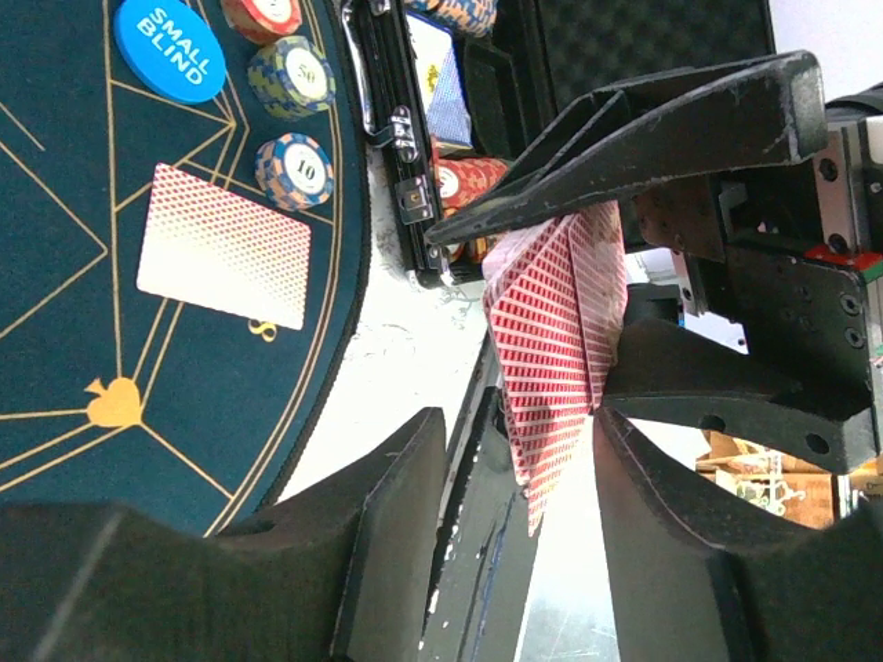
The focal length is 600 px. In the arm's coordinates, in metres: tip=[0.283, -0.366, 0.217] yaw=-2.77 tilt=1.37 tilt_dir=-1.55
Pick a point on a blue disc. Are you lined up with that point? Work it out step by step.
Blue disc: at (163, 35)
Going straight down, the gripper lands at: (521, 411)
Gap right in the picture ≈ -0.022 m
Gap up in the picture ≈ 0.192 m
Picture right, in the arm's axes = (cos(yaw), sin(yaw)) = (cos(-2.77), sin(-2.77)) = (-0.932, -0.363)
Picture up, in the arm's axes = (-sin(yaw), cos(yaw)) = (0.363, -0.932)
Move = gap right × picture right + gap up × picture up = -0.022 × (-0.932, -0.363) + 0.192 × (0.363, -0.932) = (0.090, -0.171) m
New position = tip + move = (0.283, -0.366) + (0.090, -0.171) = (0.373, -0.537) m
Distance to move = √(0.090² + (-0.171)²) = 0.193 m
Lined up (within 0.02 m)? 0.193 ≥ 0.02, so no
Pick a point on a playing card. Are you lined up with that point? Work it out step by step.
Playing card: at (224, 248)
Going straight down, the gripper lands at: (521, 411)
Gap right in the picture ≈ 0.030 m (measured parallel to the ground, though from here the point appears left of the landing spot)
Gap up in the picture ≈ 0.103 m
Picture right, in the arm's axes = (cos(yaw), sin(yaw)) = (cos(-2.77), sin(-2.77)) = (-0.932, -0.363)
Picture up, in the arm's axes = (-sin(yaw), cos(yaw)) = (0.363, -0.932)
Move = gap right × picture right + gap up × picture up = 0.030 × (-0.932, -0.363) + 0.103 × (0.363, -0.932) = (0.009, -0.107) m
New position = tip + move = (0.283, -0.366) + (0.009, -0.107) = (0.292, -0.473) m
Distance to move = √(0.009² + (-0.107)²) = 0.107 m
Lined up (within 0.02 m)? 0.107 ≥ 0.02, so no
